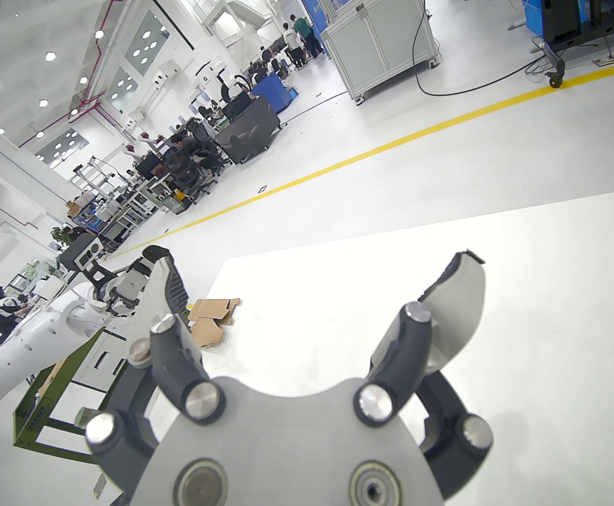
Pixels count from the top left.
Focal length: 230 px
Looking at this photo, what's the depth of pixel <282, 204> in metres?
2.38
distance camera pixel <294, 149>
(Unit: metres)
3.18
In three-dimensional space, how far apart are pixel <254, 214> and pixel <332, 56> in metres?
1.98
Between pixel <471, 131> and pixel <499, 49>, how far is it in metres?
1.26
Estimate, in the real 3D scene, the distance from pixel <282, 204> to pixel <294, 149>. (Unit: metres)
1.22
